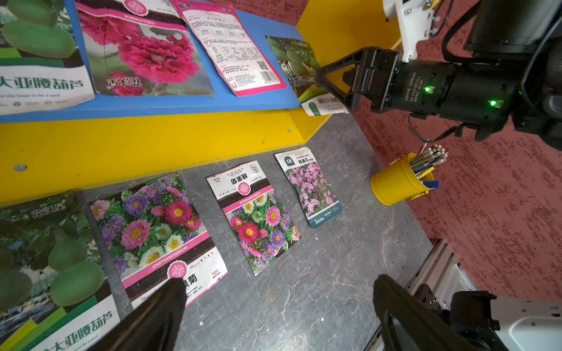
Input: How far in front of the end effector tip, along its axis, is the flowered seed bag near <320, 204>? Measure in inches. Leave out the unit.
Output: 11.6
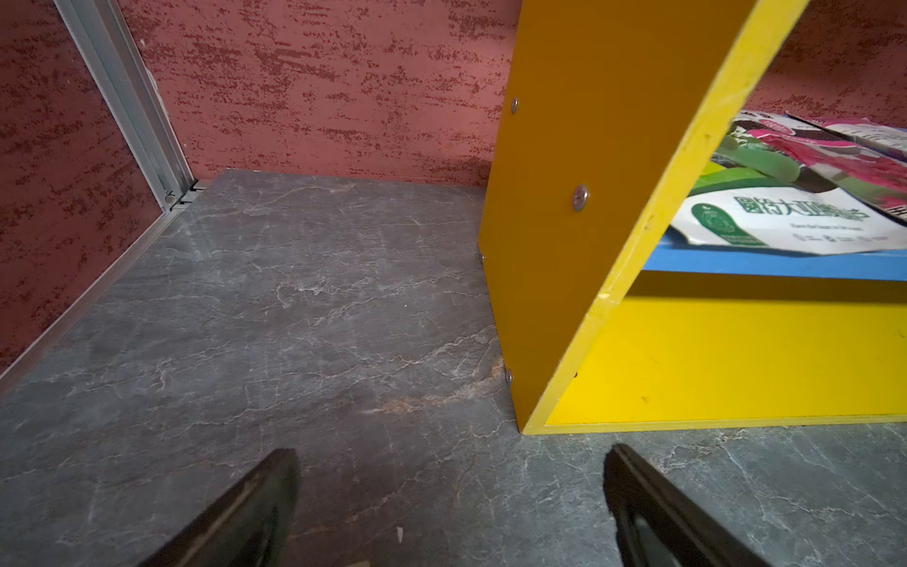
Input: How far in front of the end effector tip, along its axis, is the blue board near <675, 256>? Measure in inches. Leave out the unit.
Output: 1.7
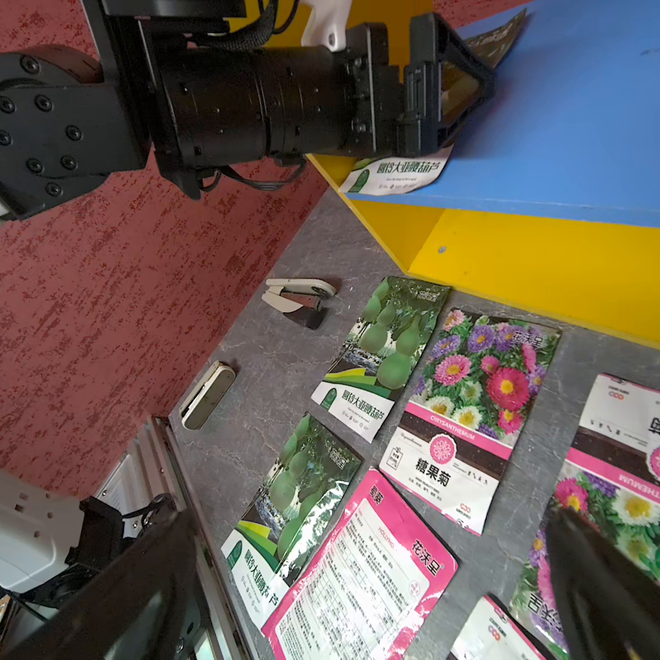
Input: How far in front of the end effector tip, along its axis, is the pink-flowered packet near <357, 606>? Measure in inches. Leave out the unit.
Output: 4.5
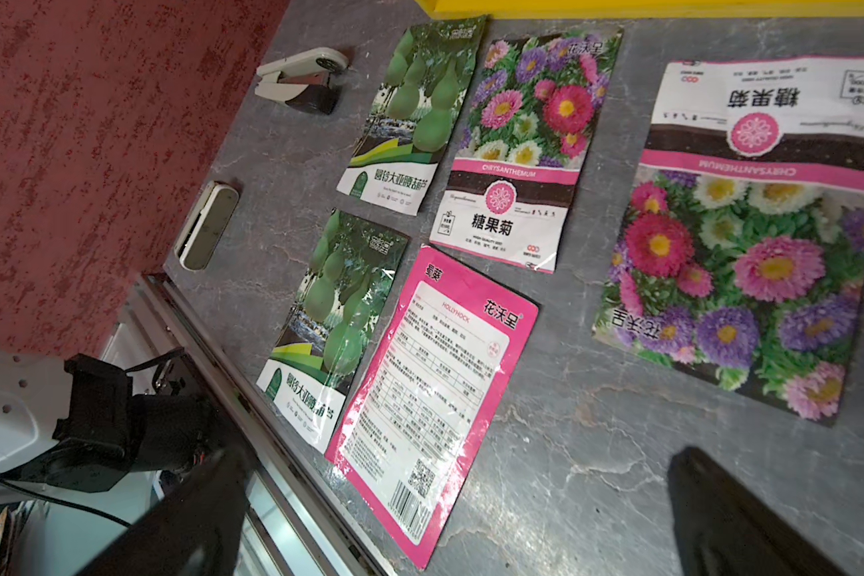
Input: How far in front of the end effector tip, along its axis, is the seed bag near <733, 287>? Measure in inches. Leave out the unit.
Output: 5.2
